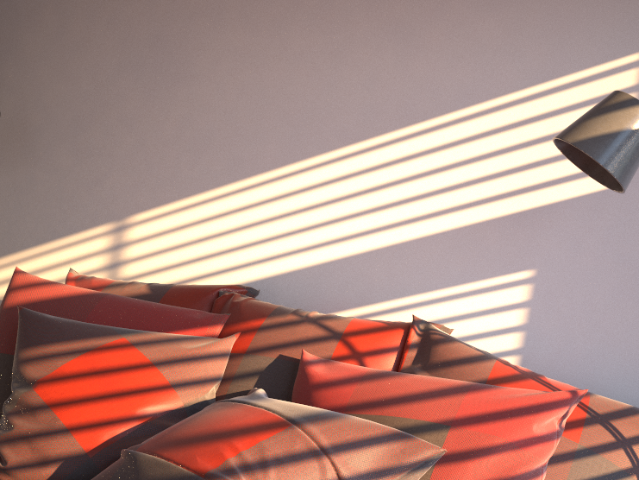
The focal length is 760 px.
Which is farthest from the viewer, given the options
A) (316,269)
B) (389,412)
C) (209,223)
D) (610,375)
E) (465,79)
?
(209,223)

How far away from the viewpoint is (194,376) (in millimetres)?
2020

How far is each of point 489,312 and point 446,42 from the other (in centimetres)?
85

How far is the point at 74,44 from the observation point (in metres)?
3.14

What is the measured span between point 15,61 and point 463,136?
199cm

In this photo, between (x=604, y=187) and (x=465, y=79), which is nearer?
(x=604, y=187)

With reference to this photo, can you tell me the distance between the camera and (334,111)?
2580 millimetres

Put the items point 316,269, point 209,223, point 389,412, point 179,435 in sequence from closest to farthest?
point 179,435
point 389,412
point 316,269
point 209,223

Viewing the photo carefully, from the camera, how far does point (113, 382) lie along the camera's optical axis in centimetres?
193

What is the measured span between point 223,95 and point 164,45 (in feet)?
1.14

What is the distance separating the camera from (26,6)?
3.29 meters

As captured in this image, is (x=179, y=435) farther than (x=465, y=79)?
No

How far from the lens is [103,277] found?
9.73 feet

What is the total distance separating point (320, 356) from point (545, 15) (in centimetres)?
120

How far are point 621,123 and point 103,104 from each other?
208cm

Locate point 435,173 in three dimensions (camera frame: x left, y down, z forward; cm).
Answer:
(-36, -21, 240)

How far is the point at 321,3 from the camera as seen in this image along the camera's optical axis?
2.64 meters

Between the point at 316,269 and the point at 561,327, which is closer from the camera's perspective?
the point at 561,327

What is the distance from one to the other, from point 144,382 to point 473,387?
32.9 inches

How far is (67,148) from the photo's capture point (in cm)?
311

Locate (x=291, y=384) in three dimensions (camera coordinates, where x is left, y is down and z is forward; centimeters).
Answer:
(8, 39, 207)

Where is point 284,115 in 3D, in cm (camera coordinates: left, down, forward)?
(12, -42, 267)

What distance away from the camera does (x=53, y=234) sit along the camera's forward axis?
10.2ft
